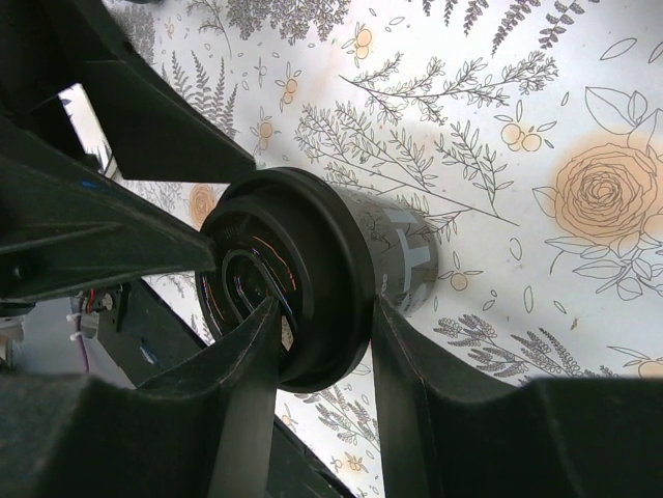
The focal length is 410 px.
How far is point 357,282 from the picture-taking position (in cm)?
13.4

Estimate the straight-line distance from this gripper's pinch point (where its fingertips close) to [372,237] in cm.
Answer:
3.3

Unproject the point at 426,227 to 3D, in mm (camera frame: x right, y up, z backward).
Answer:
(51, 14, -218)

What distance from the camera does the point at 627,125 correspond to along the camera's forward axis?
16.5cm

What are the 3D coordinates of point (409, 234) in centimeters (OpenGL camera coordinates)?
(3.7, 0.9, -19.3)

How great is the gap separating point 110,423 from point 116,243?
128 millimetres

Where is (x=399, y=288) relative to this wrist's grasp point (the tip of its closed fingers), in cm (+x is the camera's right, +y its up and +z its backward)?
(3.0, 0.4, -2.5)

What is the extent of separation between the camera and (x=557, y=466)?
32mm

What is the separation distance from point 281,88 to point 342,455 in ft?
0.843

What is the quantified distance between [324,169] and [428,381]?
0.207 meters

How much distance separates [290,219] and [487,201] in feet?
0.369

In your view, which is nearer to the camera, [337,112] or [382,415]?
[382,415]

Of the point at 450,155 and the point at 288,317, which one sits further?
the point at 450,155

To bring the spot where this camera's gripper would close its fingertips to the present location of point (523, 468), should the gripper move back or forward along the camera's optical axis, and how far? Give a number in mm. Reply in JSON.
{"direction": "back", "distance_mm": 111}

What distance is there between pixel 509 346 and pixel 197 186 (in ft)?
0.904

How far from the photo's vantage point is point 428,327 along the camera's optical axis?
9.02 inches

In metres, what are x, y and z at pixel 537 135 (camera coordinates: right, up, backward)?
(0.094, 0.054, -0.186)

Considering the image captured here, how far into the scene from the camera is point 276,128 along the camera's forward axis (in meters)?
0.288

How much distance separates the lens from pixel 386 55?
229mm

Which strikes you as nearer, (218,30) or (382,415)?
(382,415)

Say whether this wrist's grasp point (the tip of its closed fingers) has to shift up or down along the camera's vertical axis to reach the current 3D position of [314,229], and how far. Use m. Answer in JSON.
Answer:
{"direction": "up", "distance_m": 0.027}

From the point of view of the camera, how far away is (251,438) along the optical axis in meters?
0.085

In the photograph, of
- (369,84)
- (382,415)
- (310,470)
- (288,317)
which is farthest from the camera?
(310,470)

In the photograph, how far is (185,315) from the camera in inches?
15.16

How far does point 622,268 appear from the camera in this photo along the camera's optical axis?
0.170m

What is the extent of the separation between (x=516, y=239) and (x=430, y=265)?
0.140 ft

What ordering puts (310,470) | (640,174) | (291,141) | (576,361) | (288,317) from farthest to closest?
(310,470)
(291,141)
(576,361)
(640,174)
(288,317)
